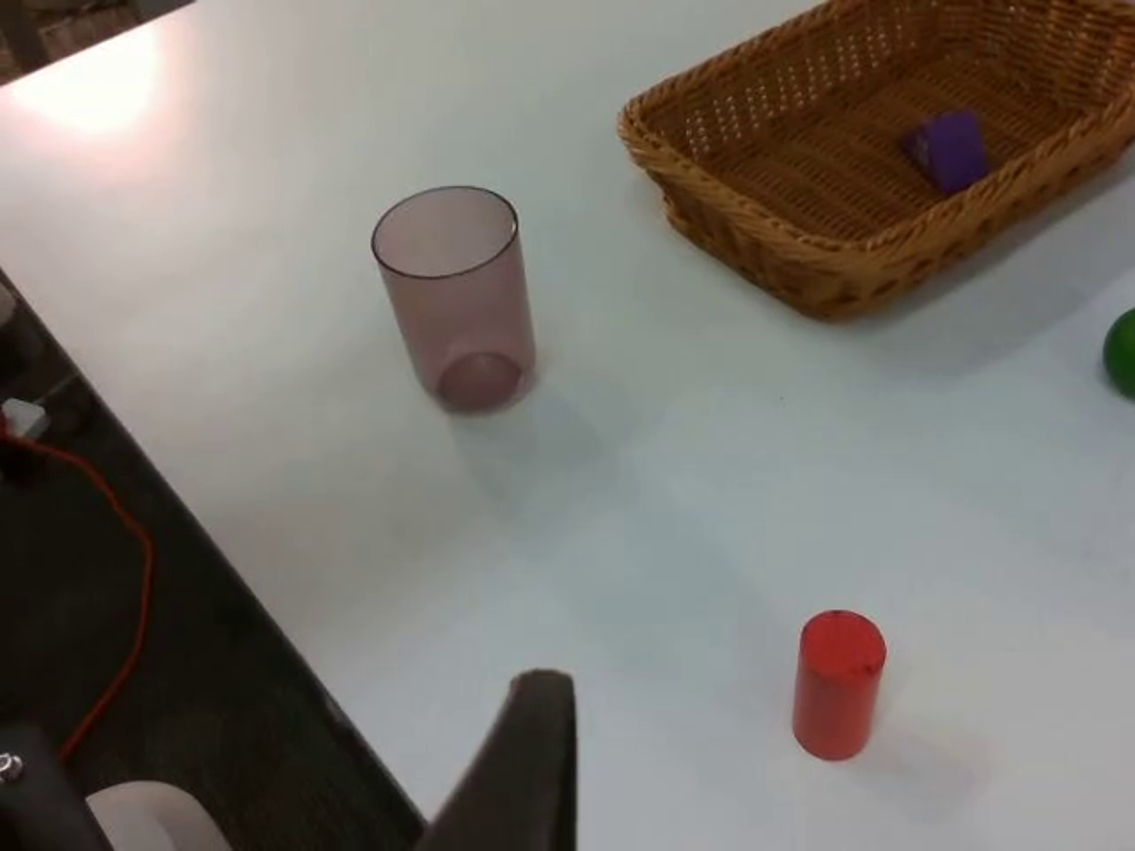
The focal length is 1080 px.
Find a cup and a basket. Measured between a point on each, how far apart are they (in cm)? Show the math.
Cup: at (453, 293), depth ≈ 48.9 cm
Basket: at (781, 249), depth ≈ 52.1 cm
Offset in the image plane ≈ 15.7 cm
Depth offset = 52.1 - 48.9 = 3.2 cm
Total distance = sqrt(offset in the image plane^2 + depth offset^2) = sqrt(15.7^2 + 3.2^2) = 16.0 cm
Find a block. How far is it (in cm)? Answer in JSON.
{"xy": [949, 149], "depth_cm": 61.2}
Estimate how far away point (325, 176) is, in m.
0.713
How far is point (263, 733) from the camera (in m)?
1.331
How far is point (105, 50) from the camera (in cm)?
86.5
